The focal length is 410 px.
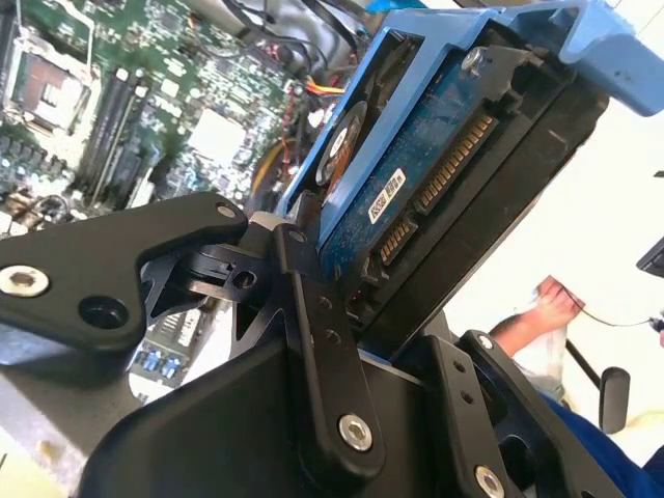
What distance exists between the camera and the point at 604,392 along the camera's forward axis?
997 mm

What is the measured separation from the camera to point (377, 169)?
0.115 m

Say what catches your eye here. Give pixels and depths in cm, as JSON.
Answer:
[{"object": "disk", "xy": [436, 198], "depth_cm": 9.3}]

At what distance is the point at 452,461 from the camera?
72 mm

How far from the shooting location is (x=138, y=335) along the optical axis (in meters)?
0.064

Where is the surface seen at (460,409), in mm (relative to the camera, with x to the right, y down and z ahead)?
(26, 32, 83)

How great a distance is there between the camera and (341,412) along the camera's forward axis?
66mm

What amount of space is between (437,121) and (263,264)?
55 millimetres

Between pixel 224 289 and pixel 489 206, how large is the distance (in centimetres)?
6.6

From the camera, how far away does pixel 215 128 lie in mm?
423

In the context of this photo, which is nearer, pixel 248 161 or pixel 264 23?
pixel 264 23

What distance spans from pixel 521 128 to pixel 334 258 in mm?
58

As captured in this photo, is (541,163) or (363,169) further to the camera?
(363,169)

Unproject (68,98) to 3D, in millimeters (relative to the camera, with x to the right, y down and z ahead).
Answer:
(-264, -155, 406)

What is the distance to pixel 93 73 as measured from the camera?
395mm

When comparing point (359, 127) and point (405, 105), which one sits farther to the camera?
point (359, 127)

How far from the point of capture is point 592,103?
0.257ft

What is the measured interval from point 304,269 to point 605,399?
119.6cm
